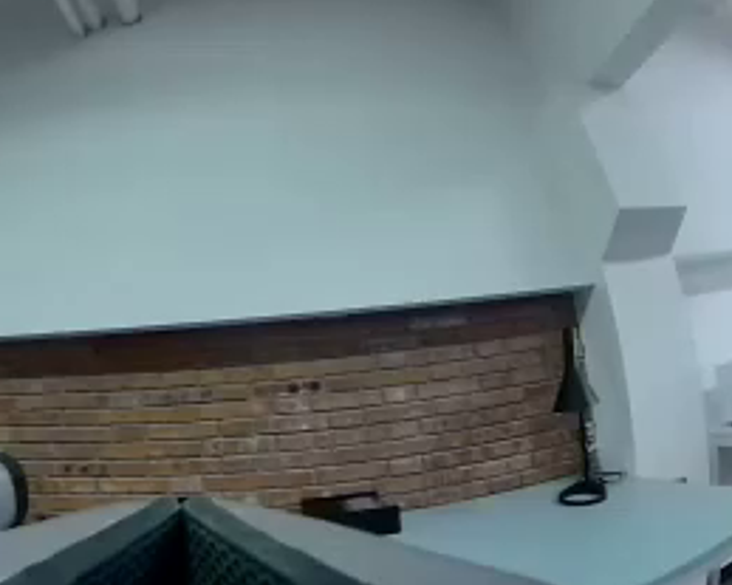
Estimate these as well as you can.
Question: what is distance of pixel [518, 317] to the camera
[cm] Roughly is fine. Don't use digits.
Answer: one hundred seventy-one centimetres

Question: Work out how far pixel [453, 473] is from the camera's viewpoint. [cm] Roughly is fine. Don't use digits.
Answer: one hundred forty-nine centimetres

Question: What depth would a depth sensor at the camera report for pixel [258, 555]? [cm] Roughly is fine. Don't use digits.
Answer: seven centimetres

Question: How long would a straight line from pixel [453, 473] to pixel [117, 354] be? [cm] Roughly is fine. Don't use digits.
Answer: one hundred twenty-three centimetres

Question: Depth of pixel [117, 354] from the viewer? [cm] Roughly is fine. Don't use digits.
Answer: one hundred twenty-six centimetres

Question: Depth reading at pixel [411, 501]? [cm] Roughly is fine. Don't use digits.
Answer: one hundred forty-three centimetres

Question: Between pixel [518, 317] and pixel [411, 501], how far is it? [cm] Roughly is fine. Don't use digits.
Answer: seventy-seven centimetres

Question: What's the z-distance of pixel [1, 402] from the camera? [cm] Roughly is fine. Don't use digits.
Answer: one hundred nine centimetres

